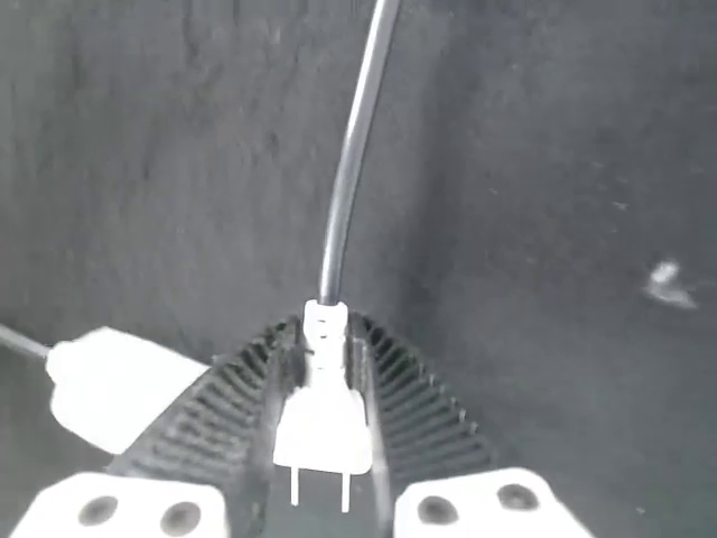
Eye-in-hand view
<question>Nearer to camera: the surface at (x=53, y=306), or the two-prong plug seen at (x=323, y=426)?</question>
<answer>Should be the two-prong plug seen at (x=323, y=426).</answer>
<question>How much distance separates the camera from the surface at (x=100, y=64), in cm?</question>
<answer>The camera is 14.4 centimetres from the surface at (x=100, y=64).</answer>
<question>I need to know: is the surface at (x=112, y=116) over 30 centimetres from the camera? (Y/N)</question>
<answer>N.</answer>
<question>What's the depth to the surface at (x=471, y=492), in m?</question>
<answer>Estimated at 0.074 metres.</answer>
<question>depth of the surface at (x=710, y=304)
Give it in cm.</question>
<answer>Approximately 14.3 centimetres.</answer>
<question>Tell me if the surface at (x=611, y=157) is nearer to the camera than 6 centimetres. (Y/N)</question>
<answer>N.</answer>
